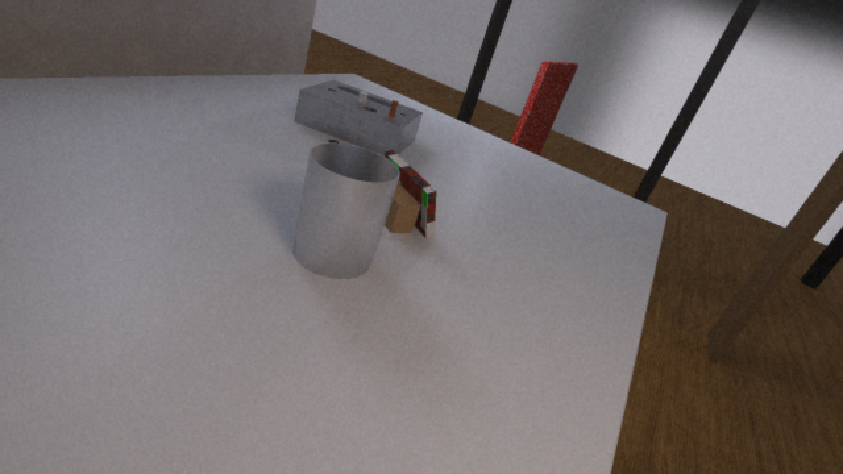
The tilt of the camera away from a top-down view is 63 degrees.
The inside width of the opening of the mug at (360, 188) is 92 mm.
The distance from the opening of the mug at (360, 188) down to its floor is 116 mm.
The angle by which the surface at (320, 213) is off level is 89 degrees.
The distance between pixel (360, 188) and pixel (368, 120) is 441 mm.
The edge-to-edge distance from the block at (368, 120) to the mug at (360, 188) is 292 mm.
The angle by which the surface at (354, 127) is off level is 90 degrees.
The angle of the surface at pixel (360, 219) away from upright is 1 degree.
